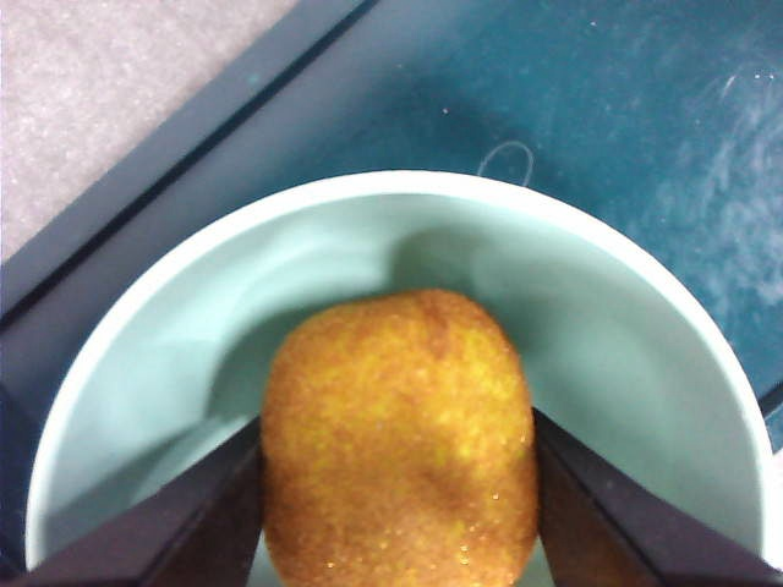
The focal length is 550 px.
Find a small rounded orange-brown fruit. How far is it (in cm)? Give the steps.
Pixel: (398, 416)
Opposite edges: (262, 438), (532, 438)
Size in pixels = 532 - 262 = 270 px
Physical size ~ 4.9 cm
Distance from the camera = focal length * physical size / size in pixels = 550 * 4.9 / 270 = 10.0 cm
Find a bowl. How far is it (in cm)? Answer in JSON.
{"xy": [629, 363], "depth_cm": 11.3}
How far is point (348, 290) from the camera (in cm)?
12.4
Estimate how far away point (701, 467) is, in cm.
10.5
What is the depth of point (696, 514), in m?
0.107
